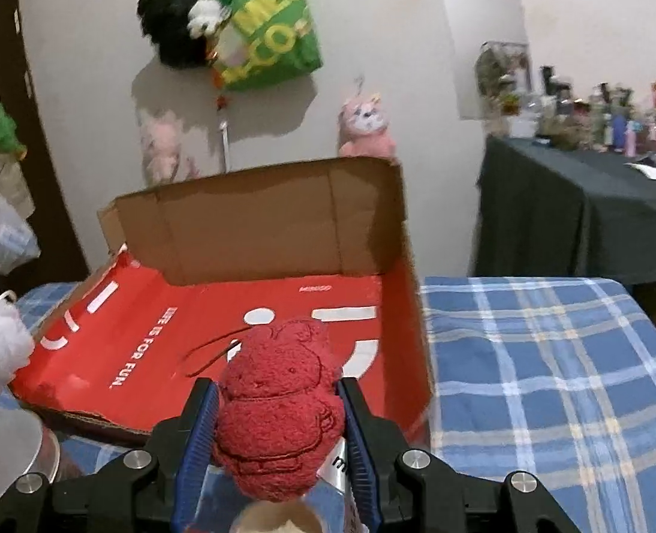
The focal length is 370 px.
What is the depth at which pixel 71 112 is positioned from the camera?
1.26 metres

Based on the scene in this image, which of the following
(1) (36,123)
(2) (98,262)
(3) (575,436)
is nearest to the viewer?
(3) (575,436)

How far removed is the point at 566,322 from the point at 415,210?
1.05m

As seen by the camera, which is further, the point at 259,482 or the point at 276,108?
the point at 276,108

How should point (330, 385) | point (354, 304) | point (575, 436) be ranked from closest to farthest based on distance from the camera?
point (330, 385) < point (575, 436) < point (354, 304)

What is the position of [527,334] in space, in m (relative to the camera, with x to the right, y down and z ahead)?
(0.190, 0.059, 0.308)

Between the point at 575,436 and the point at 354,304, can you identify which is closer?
the point at 575,436

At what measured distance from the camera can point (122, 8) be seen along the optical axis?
40.77 inches

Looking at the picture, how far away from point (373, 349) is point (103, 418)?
0.23 metres

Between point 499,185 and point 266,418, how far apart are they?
45.69 inches

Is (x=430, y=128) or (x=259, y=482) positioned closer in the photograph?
(x=259, y=482)

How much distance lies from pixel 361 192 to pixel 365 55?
0.95m

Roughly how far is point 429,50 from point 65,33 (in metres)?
1.49

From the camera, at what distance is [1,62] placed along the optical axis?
37.73 inches

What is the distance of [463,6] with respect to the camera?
967 mm

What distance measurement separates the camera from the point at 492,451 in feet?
0.69

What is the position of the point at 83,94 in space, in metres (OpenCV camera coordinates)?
(-1.013, -0.777, 1.214)

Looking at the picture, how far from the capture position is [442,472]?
0.07 m

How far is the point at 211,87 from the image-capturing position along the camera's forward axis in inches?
46.82

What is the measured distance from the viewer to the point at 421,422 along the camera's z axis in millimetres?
173

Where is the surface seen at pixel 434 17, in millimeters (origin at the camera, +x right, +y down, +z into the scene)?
(387, -830, 1002)

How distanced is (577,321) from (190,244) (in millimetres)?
451

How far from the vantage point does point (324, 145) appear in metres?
1.26
